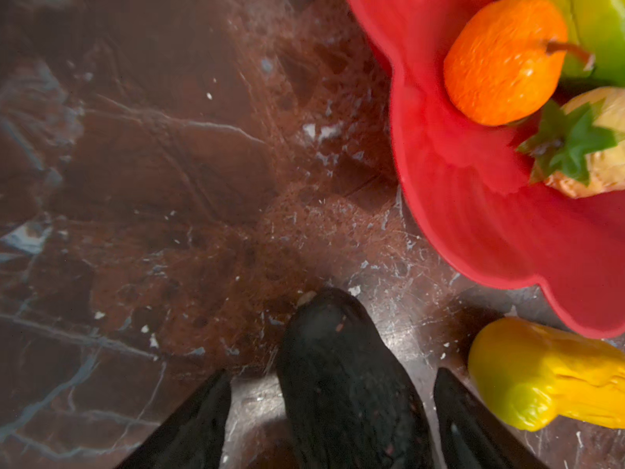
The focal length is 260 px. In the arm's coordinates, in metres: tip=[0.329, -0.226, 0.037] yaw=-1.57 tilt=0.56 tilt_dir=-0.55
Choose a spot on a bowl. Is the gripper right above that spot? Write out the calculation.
Bowl: pixel (600, 248)
Where the gripper would land: (329, 385)
Error right in the image ~ 0.146 m
Error up in the image ~ 0.044 m
Image right, in the arm's axes = (cos(yaw), sin(yaw)) = (cos(-1.57), sin(-1.57)) = (0.001, -1.000)
Image up, in the arm's axes = (-sin(yaw), cos(yaw)) = (1.000, 0.001)
Move = error right * image right + error up * image up = 0.146 * (0.001, -1.000) + 0.044 * (1.000, 0.001) = (0.044, -0.146) m
New position = tip + move = (0.329, -0.226) + (0.044, -0.146) = (0.373, -0.372) m
Length of the move = sqrt(0.044**2 + (-0.146)**2) = 0.152 m
Lined up (within 0.02 m)? 0.152 >= 0.02, so no
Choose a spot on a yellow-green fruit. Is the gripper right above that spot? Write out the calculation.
Yellow-green fruit: pixel (610, 26)
Where the gripper would land: (329, 385)
Error right in the image ~ 0.135 m
Error up in the image ~ 0.143 m
Image right, in the arm's axes = (cos(yaw), sin(yaw)) = (cos(-1.57), sin(-1.57)) = (0.001, -1.000)
Image up, in the arm's axes = (-sin(yaw), cos(yaw)) = (1.000, 0.001)
Move = error right * image right + error up * image up = 0.135 * (0.001, -1.000) + 0.143 * (1.000, 0.001) = (0.143, -0.135) m
New position = tip + move = (0.329, -0.226) + (0.143, -0.135) = (0.472, -0.361) m
Length of the move = sqrt(0.143**2 + (-0.135)**2) = 0.197 m
Lined up (within 0.02 m)? 0.197 >= 0.02, so no
